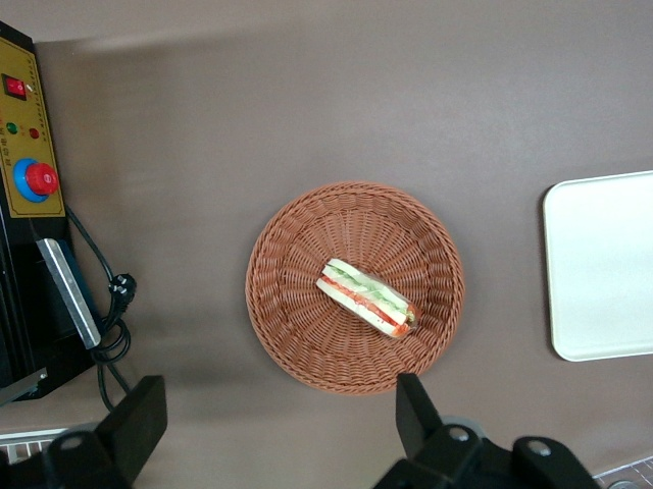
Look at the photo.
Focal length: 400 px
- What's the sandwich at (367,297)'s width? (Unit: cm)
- Just about 5 cm.
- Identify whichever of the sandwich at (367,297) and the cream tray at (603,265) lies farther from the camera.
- The more distant is the cream tray.
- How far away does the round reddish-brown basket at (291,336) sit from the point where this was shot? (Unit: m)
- That's 0.57 m.
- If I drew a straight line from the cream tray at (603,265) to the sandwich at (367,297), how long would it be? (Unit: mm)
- They're about 360 mm apart.
